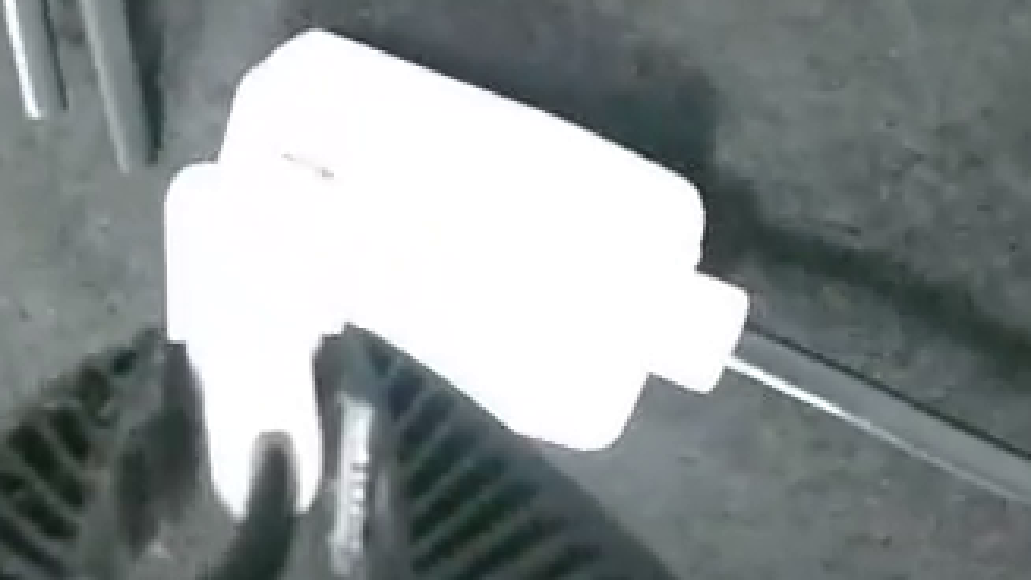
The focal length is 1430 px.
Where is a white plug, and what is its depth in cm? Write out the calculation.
Pixel: (405, 203)
Endpoints: (171, 293), (698, 193)
Apparent size = √((698 - 171)² + (293 - 193)²) = 536 px
True size ≈ 5.4 cm
Depth = focal length × true size / apparent size = 1430 × 5.4 / 536 = 14.4 cm
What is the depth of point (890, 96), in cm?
14.5
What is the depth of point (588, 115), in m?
0.153
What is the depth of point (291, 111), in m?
0.144
